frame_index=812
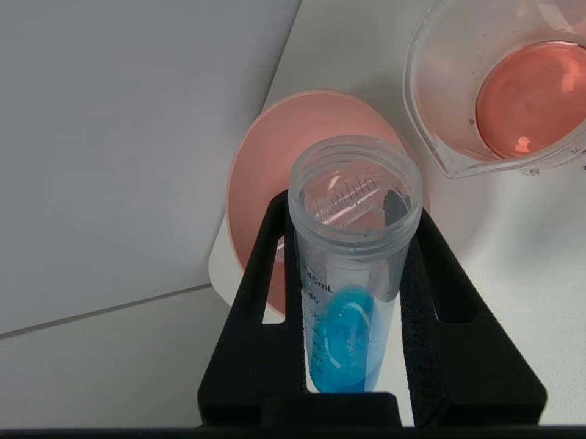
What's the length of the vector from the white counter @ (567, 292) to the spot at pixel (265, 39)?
11.3 inches
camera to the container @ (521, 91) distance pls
9.1 inches
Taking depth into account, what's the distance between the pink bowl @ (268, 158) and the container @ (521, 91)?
6.8 inches
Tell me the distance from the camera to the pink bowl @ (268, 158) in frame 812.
11.7 inches
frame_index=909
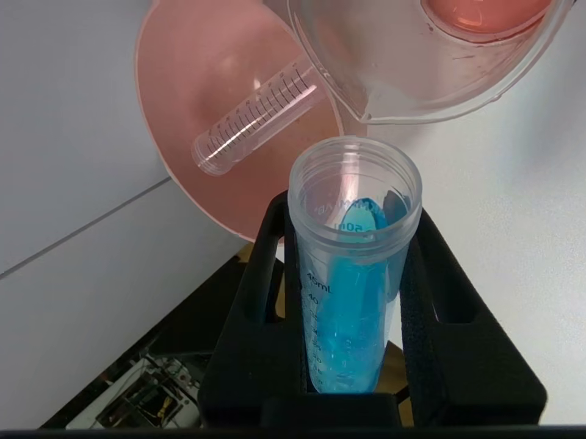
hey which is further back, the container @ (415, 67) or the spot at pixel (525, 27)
the container @ (415, 67)
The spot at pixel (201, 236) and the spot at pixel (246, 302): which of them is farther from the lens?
the spot at pixel (201, 236)
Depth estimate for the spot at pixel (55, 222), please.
13.8 inches
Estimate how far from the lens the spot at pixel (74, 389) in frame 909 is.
22.4 inches
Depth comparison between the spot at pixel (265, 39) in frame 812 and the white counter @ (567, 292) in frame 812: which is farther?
the spot at pixel (265, 39) in frame 812
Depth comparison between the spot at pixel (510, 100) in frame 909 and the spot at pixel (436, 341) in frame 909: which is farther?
the spot at pixel (510, 100) in frame 909
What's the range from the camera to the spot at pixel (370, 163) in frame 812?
4.5 inches
